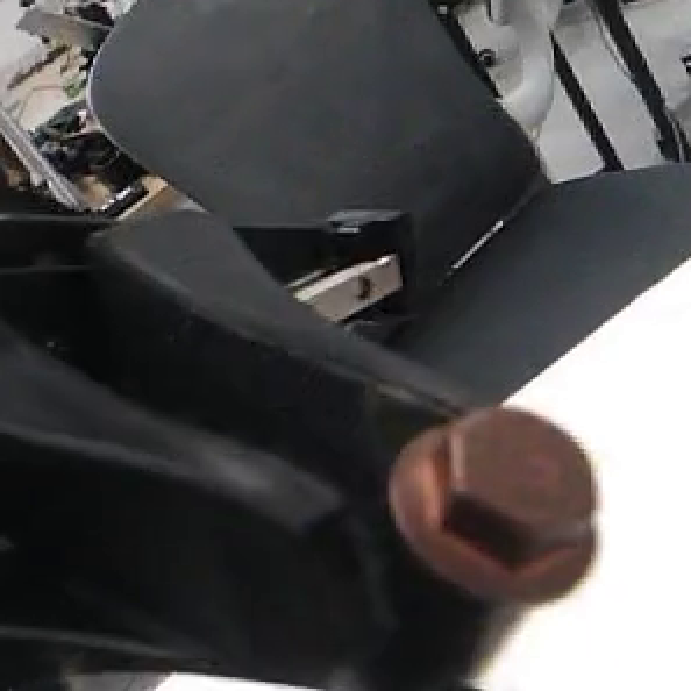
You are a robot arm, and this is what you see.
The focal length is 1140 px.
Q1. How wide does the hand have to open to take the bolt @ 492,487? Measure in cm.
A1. 1.9 cm

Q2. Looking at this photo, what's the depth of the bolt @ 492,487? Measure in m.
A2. 0.104 m

